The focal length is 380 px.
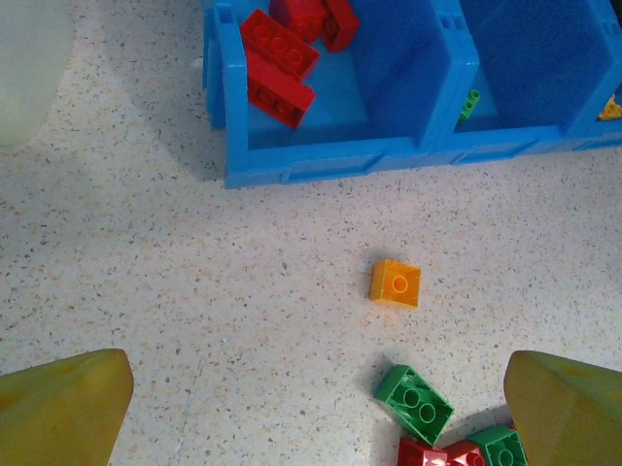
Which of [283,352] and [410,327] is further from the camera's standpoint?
[410,327]

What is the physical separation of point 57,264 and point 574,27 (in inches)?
16.87

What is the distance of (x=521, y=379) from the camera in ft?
0.28

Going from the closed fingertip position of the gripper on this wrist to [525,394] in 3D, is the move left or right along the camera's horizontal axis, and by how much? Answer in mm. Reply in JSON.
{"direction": "right", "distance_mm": 47}

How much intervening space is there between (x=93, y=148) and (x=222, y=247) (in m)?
0.12

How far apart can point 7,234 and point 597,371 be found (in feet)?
1.00

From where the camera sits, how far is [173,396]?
0.25 metres

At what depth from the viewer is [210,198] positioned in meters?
0.28

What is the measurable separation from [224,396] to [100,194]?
164mm

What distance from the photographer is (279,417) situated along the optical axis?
0.854 feet

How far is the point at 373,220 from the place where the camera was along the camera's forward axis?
32.0 cm

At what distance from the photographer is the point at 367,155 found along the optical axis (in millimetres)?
268

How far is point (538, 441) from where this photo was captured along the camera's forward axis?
0.08 meters

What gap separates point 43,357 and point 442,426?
0.27 m

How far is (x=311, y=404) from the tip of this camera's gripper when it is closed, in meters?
0.20

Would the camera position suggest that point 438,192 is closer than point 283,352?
No

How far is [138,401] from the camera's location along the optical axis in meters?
0.24

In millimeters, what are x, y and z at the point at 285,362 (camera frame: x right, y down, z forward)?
(-18, 93, 271)

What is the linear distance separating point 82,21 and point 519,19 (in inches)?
14.79

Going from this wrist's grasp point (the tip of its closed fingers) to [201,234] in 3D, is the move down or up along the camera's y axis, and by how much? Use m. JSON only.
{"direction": "up", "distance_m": 0.033}

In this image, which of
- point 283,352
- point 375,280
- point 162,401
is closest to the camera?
point 162,401

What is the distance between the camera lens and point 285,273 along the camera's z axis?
0.29m

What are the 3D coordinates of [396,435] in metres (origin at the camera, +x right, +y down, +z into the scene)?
(0.063, 0.151, 0.280)

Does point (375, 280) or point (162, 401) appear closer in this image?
point (162, 401)

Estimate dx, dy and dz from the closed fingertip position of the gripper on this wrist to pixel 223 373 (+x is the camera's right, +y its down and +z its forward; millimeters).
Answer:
(-61, 62, 164)

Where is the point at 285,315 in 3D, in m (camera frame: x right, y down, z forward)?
(-0.019, 0.061, 0.279)

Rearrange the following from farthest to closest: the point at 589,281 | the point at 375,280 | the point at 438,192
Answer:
the point at 589,281
the point at 438,192
the point at 375,280
